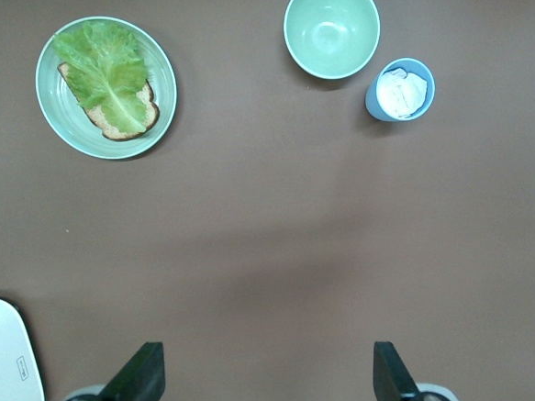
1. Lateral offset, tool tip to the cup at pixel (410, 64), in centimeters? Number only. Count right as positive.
16.9
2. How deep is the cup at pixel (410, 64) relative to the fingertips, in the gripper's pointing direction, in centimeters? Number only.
33.3
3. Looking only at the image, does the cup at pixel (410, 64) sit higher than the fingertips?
yes
